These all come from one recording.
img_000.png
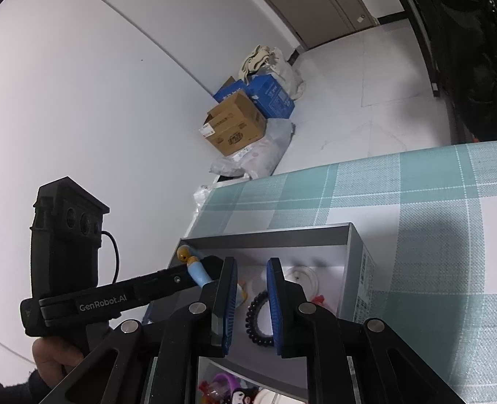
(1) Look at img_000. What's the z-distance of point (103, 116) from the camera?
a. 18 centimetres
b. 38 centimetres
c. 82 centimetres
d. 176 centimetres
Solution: c.
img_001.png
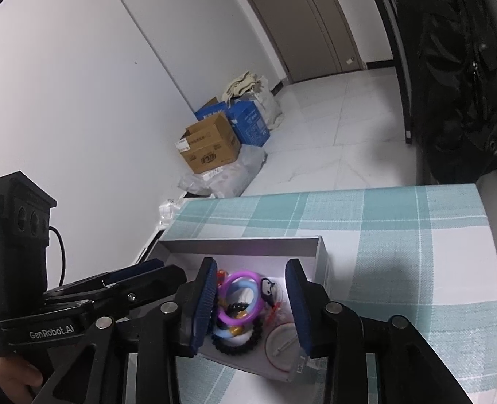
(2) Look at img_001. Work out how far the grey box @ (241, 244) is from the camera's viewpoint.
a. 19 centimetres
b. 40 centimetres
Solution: a.
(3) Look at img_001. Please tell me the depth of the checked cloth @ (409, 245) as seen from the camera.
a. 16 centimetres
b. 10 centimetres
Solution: a.
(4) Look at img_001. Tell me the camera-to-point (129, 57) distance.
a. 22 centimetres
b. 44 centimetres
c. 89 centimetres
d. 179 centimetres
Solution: c.
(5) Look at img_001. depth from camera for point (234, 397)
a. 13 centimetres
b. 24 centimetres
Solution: a.
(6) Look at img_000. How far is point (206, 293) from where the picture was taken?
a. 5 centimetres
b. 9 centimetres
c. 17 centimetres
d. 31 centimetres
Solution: b.
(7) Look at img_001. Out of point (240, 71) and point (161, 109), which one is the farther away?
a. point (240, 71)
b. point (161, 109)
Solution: a.
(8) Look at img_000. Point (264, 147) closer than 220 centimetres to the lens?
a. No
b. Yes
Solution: b.
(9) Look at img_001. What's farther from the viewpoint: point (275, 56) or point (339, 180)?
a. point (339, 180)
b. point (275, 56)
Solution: b.
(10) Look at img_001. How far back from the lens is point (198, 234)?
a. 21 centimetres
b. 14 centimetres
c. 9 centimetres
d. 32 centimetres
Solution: d.
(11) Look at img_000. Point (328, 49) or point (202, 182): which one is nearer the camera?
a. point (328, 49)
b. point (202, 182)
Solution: b.
